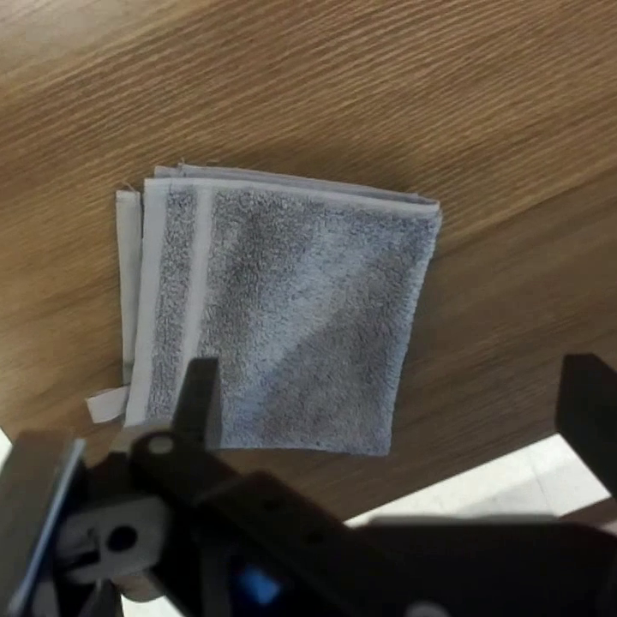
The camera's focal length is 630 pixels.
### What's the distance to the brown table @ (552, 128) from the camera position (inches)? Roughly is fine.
14 in

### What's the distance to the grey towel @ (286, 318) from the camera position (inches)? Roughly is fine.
15 in

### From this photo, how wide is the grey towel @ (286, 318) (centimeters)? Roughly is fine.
17 cm

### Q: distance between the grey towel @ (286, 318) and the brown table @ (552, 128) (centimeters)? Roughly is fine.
19 cm

